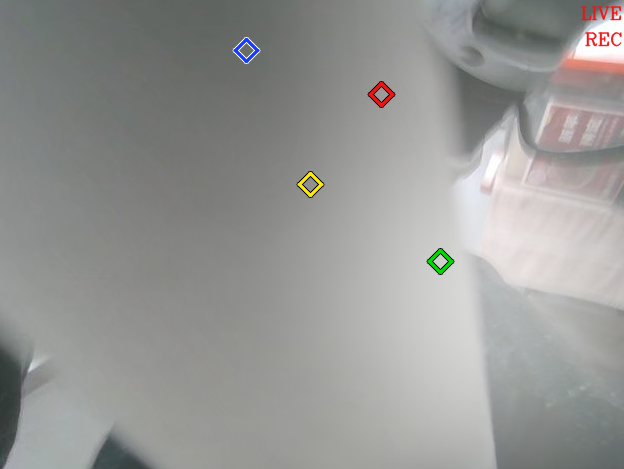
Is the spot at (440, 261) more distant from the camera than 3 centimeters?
Yes.
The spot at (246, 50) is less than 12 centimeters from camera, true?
Yes.
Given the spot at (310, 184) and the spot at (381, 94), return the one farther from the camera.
For the spot at (310, 184) versus the spot at (381, 94), the deeper object is the spot at (310, 184).
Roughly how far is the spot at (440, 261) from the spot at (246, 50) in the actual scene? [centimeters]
In the real scene, the spot at (440, 261) and the spot at (246, 50) are separated by 4.5 centimeters, point to point.
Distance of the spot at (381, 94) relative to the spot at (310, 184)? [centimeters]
The distance separating the spot at (310, 184) and the spot at (381, 94) is roughly 2.4 centimeters.
